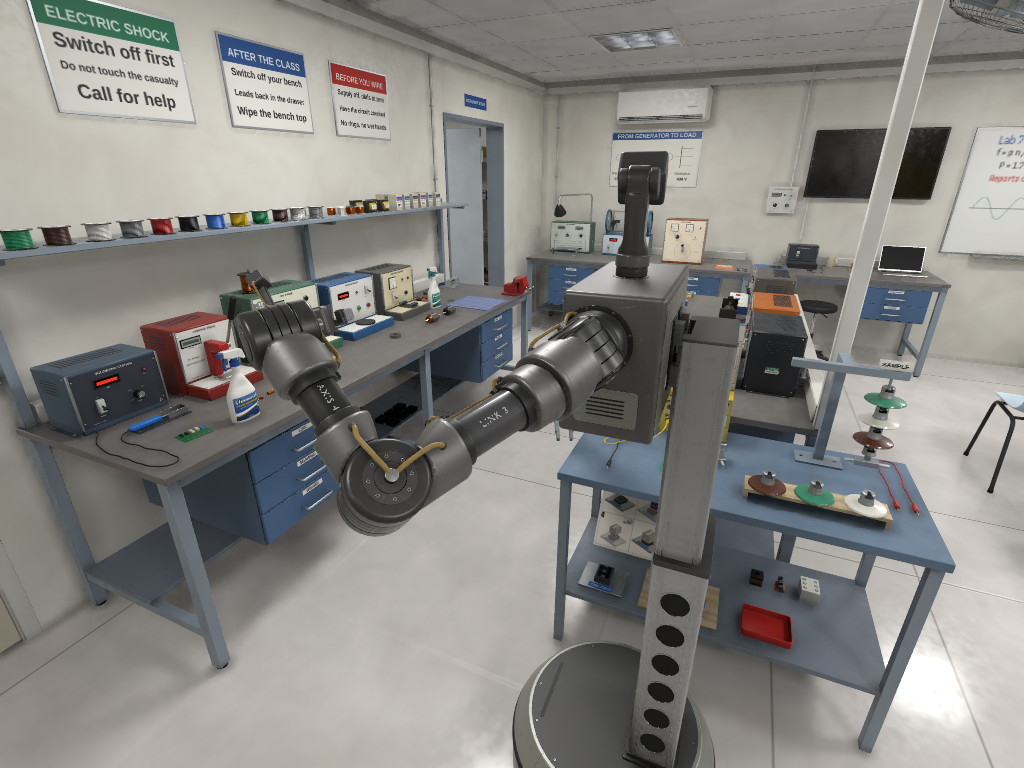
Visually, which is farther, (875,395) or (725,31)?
(725,31)

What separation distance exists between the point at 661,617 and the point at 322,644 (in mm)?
1413

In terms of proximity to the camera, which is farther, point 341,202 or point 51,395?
point 341,202

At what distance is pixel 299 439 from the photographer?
2.024 meters

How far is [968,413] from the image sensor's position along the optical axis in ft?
12.606

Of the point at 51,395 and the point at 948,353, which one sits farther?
the point at 948,353

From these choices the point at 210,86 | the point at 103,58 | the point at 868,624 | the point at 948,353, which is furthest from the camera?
the point at 948,353

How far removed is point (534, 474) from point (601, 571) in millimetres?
1144

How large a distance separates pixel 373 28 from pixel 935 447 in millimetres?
4413

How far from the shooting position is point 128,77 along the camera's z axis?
1.973 meters

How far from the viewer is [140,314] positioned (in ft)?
7.074

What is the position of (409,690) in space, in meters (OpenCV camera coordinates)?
(-0.355, 1.063, 1.783)

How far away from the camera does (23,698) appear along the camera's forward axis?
1752 millimetres

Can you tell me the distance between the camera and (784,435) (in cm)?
211.4

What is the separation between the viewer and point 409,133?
3.595 m

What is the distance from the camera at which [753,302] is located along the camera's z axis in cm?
250.9

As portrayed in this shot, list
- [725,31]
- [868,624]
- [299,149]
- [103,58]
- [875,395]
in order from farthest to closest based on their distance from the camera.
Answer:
[725,31], [299,149], [103,58], [868,624], [875,395]

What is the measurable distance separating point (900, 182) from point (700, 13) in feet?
9.116

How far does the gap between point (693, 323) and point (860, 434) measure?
896mm

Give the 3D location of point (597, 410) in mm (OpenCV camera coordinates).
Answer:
(156, 48, 940)

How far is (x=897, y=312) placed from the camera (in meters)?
4.407

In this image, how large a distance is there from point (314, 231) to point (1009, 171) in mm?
5544

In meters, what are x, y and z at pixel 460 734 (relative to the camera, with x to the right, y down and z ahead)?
(-0.165, 1.120, 1.644)
